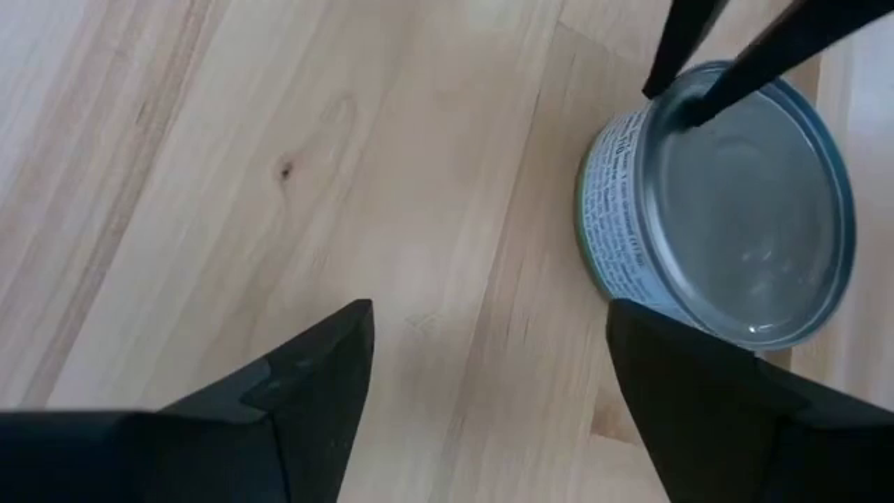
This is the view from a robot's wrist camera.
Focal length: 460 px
| the salmon can z-depth | 126 mm |
| the salmon can left or right of hand | right |
| Cam-frame gripper up/down to face the salmon can | up |
